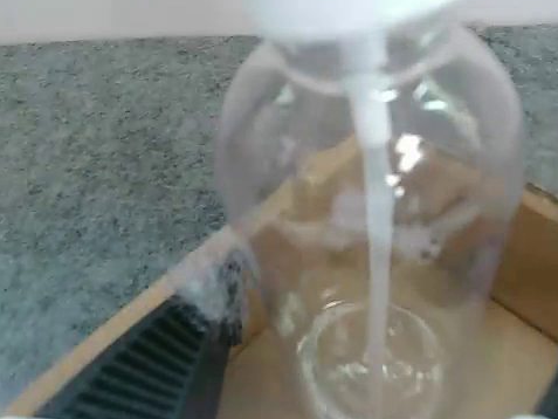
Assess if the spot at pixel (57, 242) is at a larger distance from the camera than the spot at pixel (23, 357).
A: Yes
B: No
A
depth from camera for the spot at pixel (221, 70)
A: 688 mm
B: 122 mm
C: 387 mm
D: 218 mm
D
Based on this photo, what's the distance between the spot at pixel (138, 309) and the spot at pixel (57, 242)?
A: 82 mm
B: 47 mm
A
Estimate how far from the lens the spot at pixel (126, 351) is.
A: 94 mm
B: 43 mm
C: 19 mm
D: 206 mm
A
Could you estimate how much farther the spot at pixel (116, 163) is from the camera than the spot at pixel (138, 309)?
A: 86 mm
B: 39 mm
A
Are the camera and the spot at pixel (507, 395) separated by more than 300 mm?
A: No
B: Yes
A
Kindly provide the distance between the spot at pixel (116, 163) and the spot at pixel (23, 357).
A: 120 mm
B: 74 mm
B
